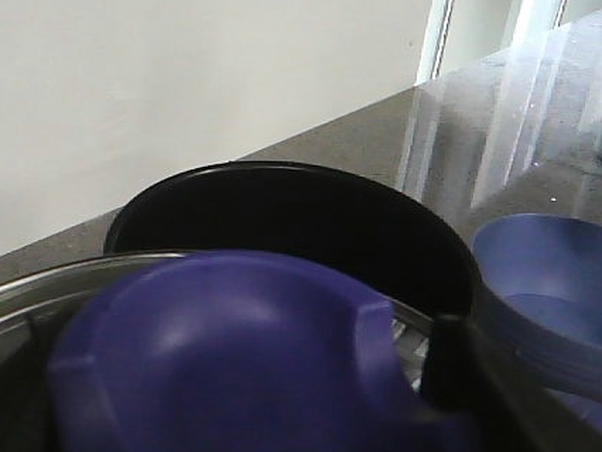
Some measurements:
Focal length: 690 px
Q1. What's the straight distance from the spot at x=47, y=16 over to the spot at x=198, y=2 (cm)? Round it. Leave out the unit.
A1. 14

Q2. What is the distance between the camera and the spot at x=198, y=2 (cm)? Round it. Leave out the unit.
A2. 55

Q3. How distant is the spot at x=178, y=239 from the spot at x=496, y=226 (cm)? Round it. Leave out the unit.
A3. 24

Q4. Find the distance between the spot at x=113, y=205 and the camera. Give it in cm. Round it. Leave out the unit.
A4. 58

